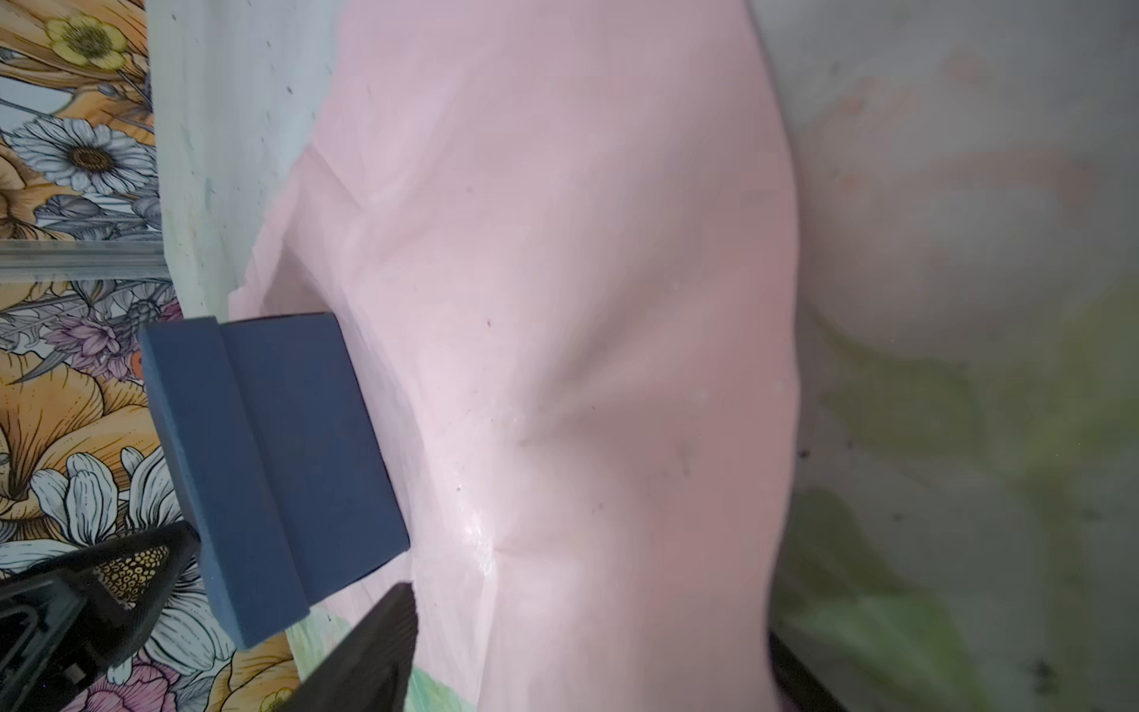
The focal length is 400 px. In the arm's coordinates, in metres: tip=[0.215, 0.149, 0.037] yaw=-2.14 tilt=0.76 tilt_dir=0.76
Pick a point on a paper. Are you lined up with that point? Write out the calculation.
Paper: pixel (586, 309)
Where the gripper would land, going straight down: (614, 550)
Offset right in the picture ≈ -0.011 m
Offset up in the picture ≈ 0.062 m
Picture right, in the arm's axes = (cos(yaw), sin(yaw)) = (cos(-2.14), sin(-2.14)) = (-0.539, -0.842)
Picture up, in the arm's axes = (-sin(yaw), cos(yaw)) = (0.842, -0.539)
Move = offset right × picture right + offset up × picture up = -0.011 × (-0.539, -0.842) + 0.062 × (0.842, -0.539) = (0.058, -0.024) m
Target = tip + move = (0.215, 0.149) + (0.058, -0.024) = (0.273, 0.125) m
Length of the move = √(0.058² + (-0.024)²) = 0.063 m
Lined up (within 0.02 m)? 0.063 ≥ 0.02, so no
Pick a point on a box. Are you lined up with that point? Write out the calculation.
Box: pixel (271, 455)
Where the gripper would land, going straight down: (614, 550)
Offset right in the picture ≈ -0.152 m
Offset up in the picture ≈ -0.009 m, after correcting for the viewing angle (in raw pixels, the point is above the landing spot)
Picture right, in the arm's axes = (cos(yaw), sin(yaw)) = (cos(-2.14), sin(-2.14)) = (-0.539, -0.842)
Picture up, in the arm's axes = (-sin(yaw), cos(yaw)) = (0.842, -0.539)
Move = offset right × picture right + offset up × picture up = -0.152 × (-0.539, -0.842) + (-0.009) × (0.842, -0.539) = (0.074, 0.133) m
Target = tip + move = (0.215, 0.149) + (0.074, 0.133) = (0.289, 0.282) m
Length of the move = √(0.074² + 0.133²) = 0.152 m
Lined up (within 0.02 m)? 0.152 ≥ 0.02, so no
